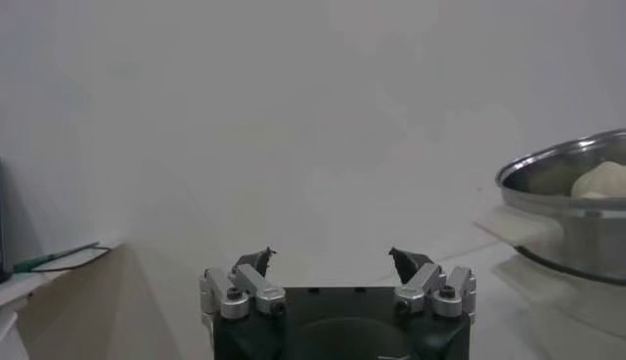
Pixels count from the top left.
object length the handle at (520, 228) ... 7.5 centimeters.
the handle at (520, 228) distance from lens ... 29.8 centimeters.
